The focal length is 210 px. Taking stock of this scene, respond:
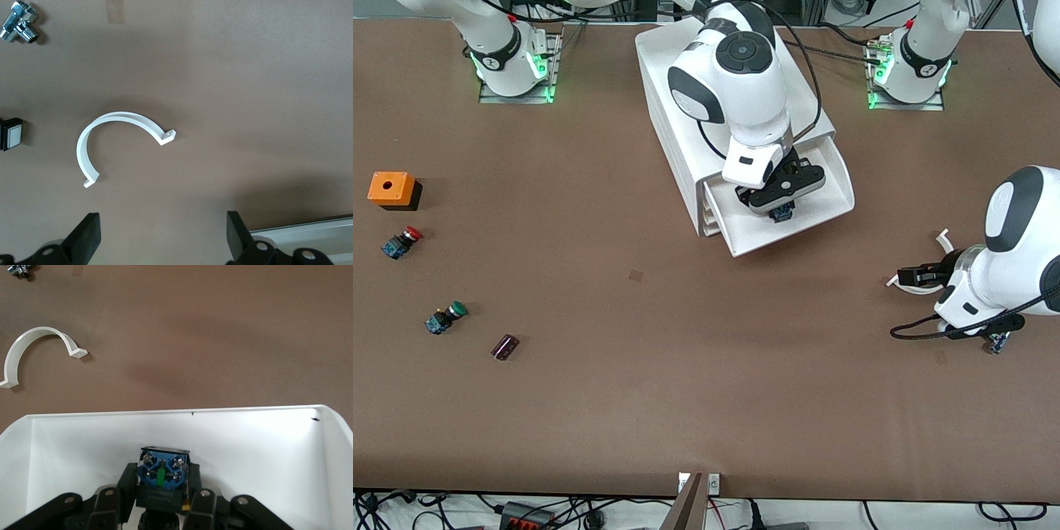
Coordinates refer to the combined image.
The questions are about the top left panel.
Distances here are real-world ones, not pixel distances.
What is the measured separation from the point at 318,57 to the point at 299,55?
1.04 inches

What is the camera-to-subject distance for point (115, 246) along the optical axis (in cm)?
49.6

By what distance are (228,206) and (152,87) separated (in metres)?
0.28

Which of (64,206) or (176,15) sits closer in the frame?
(176,15)

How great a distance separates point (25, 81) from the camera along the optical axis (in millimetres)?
332

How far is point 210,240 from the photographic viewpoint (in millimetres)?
473

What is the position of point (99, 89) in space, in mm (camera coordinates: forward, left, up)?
(332, 123, 71)

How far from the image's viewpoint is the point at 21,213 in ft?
1.51

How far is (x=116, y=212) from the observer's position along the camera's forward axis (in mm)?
448

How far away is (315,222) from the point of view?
0.43 m

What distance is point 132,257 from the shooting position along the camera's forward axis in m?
0.51

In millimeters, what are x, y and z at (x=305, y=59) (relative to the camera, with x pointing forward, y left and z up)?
(300, -180, 107)

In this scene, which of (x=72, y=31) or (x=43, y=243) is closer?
(x=72, y=31)

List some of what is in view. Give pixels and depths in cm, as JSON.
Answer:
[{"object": "white curved clip", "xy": [122, 117], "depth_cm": 33.5}]

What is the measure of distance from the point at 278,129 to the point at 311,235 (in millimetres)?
245

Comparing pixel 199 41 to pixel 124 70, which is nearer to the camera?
pixel 199 41

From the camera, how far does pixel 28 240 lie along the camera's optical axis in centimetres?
50.0

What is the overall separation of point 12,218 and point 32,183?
0.409 feet
